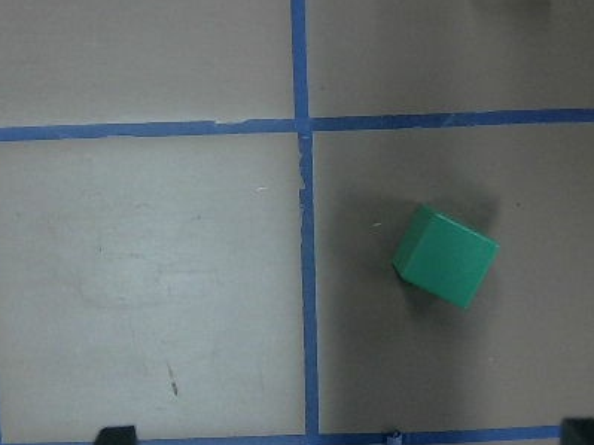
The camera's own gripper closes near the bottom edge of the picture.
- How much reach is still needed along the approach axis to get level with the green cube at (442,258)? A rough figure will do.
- 29 centimeters.
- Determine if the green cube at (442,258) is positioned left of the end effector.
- no
